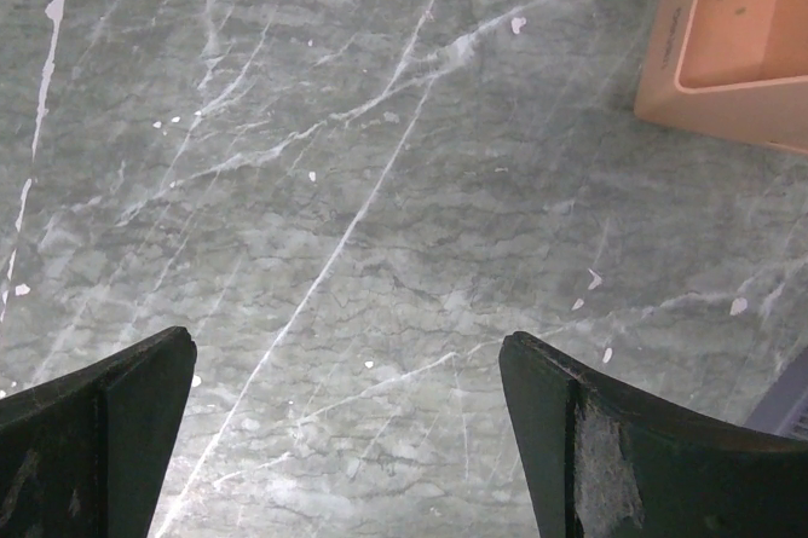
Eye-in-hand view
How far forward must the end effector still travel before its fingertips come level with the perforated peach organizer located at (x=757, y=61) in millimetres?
~189 millimeters.
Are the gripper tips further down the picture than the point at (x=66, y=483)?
No.
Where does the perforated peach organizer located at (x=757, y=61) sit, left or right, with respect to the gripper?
Right.
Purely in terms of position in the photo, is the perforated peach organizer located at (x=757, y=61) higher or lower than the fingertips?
Higher.
